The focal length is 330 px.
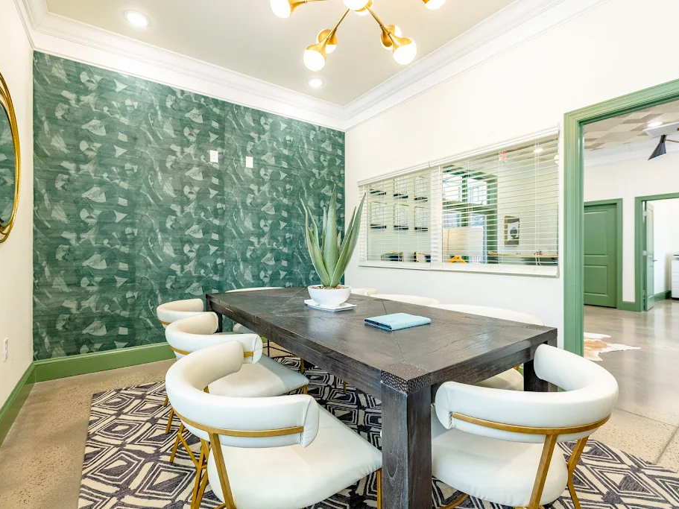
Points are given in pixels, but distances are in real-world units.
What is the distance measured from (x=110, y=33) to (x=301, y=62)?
5.55 feet

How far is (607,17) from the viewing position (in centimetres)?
217

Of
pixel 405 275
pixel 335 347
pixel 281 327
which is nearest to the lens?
pixel 335 347

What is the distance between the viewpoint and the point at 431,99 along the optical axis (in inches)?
131

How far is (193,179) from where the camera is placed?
3.31 m

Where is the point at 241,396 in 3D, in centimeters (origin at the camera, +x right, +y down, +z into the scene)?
(-45, 65, 151)

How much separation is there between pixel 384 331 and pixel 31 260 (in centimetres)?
293

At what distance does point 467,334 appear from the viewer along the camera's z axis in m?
1.30

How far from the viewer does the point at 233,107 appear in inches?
140

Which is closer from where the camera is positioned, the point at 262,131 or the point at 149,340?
the point at 149,340

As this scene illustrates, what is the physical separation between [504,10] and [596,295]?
5.72 meters

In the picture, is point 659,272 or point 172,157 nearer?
point 172,157

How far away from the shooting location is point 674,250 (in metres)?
7.52

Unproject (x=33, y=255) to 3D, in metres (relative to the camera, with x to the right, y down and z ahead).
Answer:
(-2.47, 0.01, 2.61)

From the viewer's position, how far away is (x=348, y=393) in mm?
2440

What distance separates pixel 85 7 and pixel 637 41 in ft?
12.8

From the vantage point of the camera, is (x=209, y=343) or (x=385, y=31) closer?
(x=209, y=343)

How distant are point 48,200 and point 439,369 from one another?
329cm

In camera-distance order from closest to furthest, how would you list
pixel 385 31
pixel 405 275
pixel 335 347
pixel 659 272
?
1. pixel 335 347
2. pixel 385 31
3. pixel 405 275
4. pixel 659 272

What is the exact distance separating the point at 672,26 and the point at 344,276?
3552 mm

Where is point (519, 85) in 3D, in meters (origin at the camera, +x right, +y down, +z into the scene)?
(1.43, -1.35, 2.65)

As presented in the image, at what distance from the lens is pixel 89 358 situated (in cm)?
280

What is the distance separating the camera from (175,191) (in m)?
3.22
